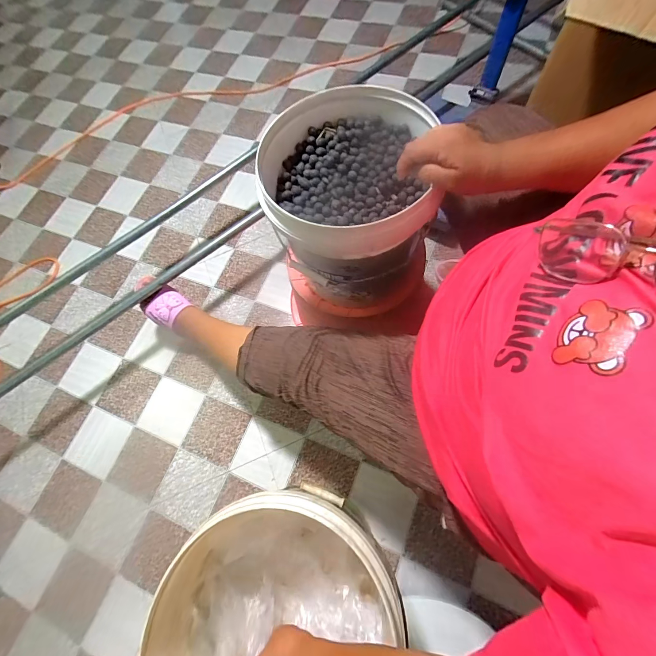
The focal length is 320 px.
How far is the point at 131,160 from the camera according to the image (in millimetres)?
1091

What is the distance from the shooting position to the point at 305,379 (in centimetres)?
49.1

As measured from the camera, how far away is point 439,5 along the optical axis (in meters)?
1.266

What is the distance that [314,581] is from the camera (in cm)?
51.3

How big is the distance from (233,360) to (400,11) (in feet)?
4.892

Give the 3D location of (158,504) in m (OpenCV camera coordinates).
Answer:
(-0.396, 0.414, 0.748)

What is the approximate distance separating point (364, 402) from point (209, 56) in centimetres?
137.3

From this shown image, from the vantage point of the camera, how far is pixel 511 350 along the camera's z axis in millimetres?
209

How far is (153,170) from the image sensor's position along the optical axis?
1.071m

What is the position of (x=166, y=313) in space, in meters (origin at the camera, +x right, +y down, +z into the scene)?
(-0.387, -0.034, 0.765)

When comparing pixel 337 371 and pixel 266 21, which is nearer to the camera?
pixel 337 371

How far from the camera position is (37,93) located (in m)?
1.219

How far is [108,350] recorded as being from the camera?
0.894 metres

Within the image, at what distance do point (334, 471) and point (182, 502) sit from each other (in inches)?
14.26

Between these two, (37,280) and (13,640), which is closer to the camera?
(13,640)

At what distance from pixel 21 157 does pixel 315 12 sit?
3.945 ft

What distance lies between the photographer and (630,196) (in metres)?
0.190

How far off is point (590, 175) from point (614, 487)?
35.7cm

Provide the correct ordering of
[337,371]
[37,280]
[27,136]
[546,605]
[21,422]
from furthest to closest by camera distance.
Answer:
[27,136] → [37,280] → [21,422] → [337,371] → [546,605]

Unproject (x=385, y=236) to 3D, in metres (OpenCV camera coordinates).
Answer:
(0.074, -0.118, 0.413)

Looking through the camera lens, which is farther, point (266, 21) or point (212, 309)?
point (266, 21)

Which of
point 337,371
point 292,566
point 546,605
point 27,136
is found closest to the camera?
point 546,605

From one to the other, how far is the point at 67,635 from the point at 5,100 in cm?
177.3
